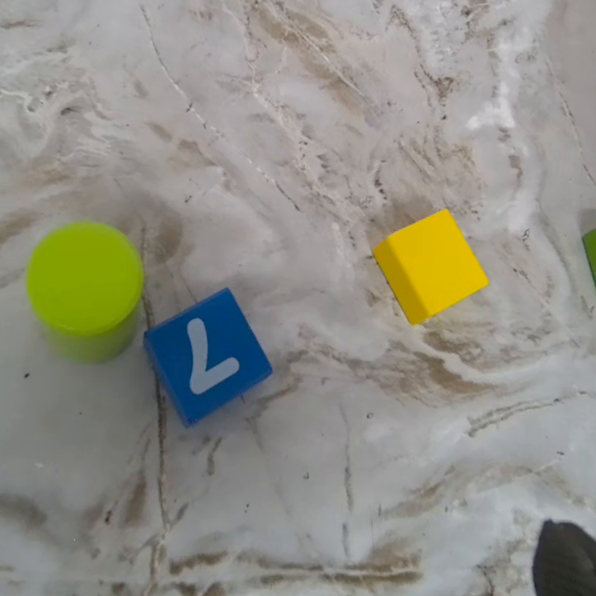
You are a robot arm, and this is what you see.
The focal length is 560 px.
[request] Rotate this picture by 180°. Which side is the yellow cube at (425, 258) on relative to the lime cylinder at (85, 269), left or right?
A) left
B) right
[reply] A
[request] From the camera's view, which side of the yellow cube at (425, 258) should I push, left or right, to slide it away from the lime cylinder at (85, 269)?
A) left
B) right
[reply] A
